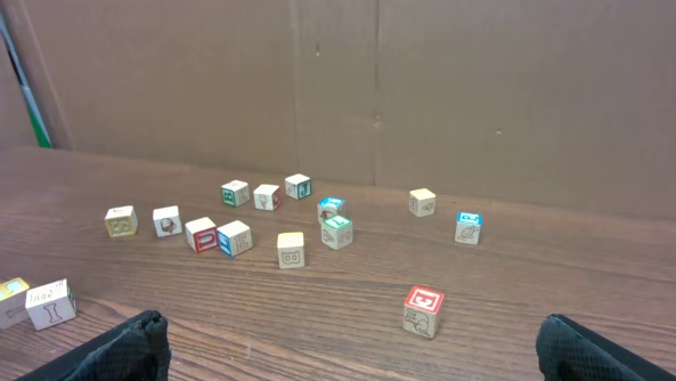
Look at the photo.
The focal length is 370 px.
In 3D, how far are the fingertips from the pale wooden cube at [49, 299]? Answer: 0.383 metres
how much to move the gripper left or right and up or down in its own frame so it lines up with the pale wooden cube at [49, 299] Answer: left 0.290 metres and down 0.157 metres
